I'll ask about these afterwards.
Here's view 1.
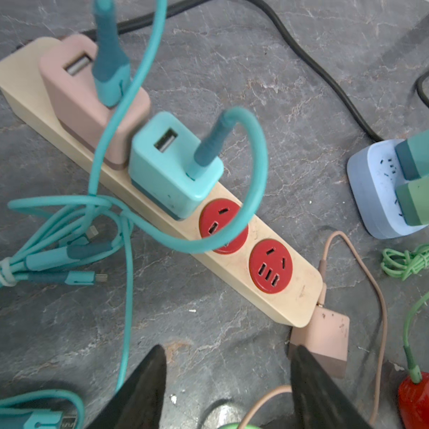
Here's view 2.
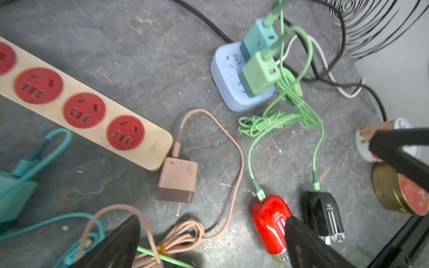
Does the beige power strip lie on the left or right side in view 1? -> right
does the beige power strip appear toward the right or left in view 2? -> left
